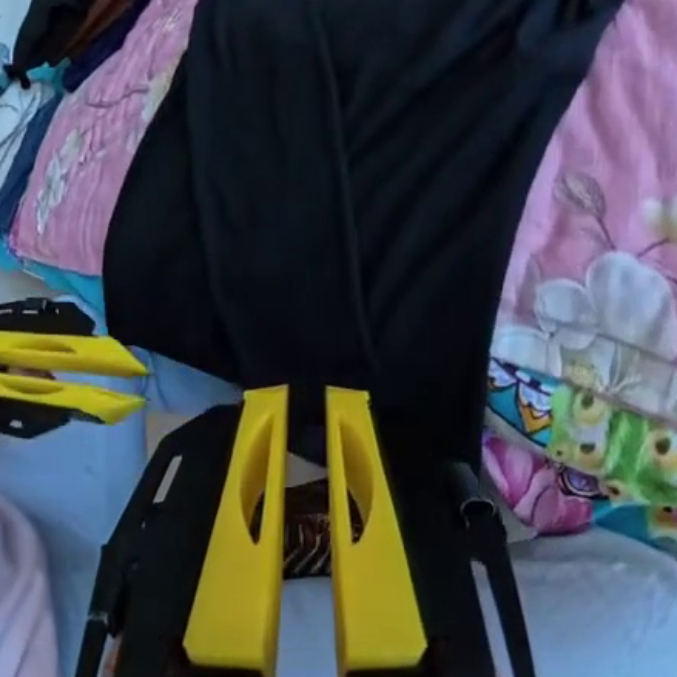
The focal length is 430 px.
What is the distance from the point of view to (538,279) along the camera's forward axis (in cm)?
21.1

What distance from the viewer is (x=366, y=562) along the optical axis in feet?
0.225

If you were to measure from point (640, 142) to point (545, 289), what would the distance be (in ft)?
0.321

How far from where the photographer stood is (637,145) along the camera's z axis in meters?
0.188

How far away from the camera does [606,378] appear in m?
0.198

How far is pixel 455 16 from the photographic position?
22.8 centimetres

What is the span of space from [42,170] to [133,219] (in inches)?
17.08

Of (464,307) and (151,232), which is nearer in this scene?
(464,307)

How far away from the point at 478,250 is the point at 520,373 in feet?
0.224

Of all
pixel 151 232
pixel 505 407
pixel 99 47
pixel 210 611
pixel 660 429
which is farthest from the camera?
pixel 99 47

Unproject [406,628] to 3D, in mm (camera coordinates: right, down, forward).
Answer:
(11, 44, 57)

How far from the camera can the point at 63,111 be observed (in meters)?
0.644

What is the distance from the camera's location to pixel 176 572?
64 mm

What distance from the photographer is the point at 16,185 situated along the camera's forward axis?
737 millimetres

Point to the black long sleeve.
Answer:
[367, 99]

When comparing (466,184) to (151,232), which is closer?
(466,184)

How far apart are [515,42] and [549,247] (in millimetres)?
130

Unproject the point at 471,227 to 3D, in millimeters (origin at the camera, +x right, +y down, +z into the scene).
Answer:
(72, -60, 227)
